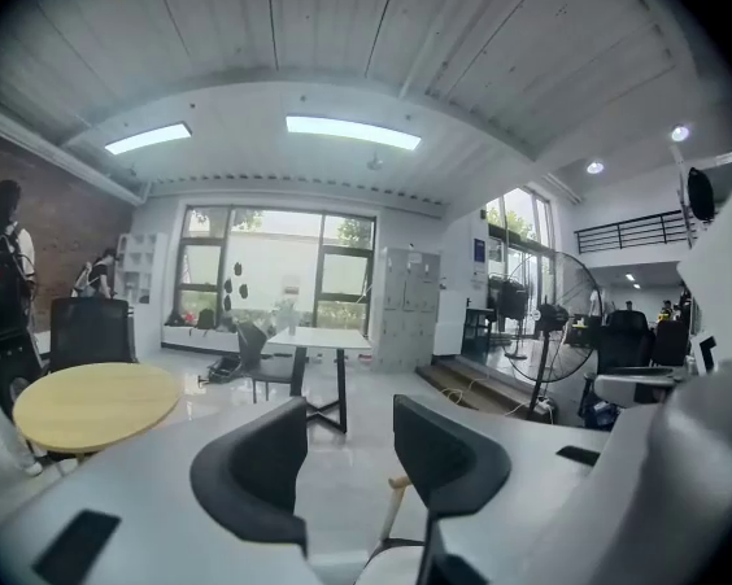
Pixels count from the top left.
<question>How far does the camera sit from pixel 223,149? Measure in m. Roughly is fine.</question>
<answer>2.0 m</answer>
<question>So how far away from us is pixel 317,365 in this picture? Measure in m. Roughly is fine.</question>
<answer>3.0 m</answer>
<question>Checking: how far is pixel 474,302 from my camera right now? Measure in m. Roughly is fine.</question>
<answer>4.1 m</answer>
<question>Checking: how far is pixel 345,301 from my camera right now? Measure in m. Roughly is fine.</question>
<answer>3.7 m</answer>
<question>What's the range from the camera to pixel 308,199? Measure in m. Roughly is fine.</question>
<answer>3.3 m</answer>
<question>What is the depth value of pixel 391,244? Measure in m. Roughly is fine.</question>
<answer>3.7 m</answer>
